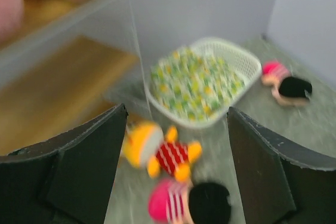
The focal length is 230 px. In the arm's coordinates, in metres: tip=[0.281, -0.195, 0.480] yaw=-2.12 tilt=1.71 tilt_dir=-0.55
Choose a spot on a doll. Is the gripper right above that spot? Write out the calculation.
Doll: at (193, 203)
Going straight down, the gripper lands at: (183, 219)
Offset right in the image ≈ 0.015 m
Offset up in the image ≈ 0.079 m
Image right, in the arm's axes = (cos(yaw), sin(yaw)) = (cos(-2.12), sin(-2.12)) = (-0.522, -0.853)
Image up, in the arm's axes = (-sin(yaw), cos(yaw)) = (0.853, -0.522)
Move = offset right × image right + offset up × image up = 0.015 × (-0.522, -0.853) + 0.079 × (0.853, -0.522) = (0.060, -0.054) m
Goal = tip + move = (0.281, -0.195) + (0.060, -0.054) = (0.341, -0.249) m
Length of the move = √(0.060² + (-0.054)²) = 0.081 m
Lined up (within 0.02 m)? 0.081 ≥ 0.02, so no
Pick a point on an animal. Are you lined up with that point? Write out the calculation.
Animal: at (163, 154)
Going straight down, the gripper lands at: (183, 219)
Offset right in the image ≈ -0.053 m
Offset up in the image ≈ 0.194 m
Image right, in the arm's axes = (cos(yaw), sin(yaw)) = (cos(-2.12), sin(-2.12)) = (-0.522, -0.853)
Image up, in the arm's axes = (-sin(yaw), cos(yaw)) = (0.853, -0.522)
Move = offset right × image right + offset up × image up = -0.053 × (-0.522, -0.853) + 0.194 × (0.853, -0.522) = (0.193, -0.056) m
Goal = tip + move = (0.281, -0.195) + (0.193, -0.056) = (0.474, -0.251) m
Length of the move = √(0.193² + (-0.056)²) = 0.201 m
Lined up (within 0.02 m)? 0.201 ≥ 0.02, so no
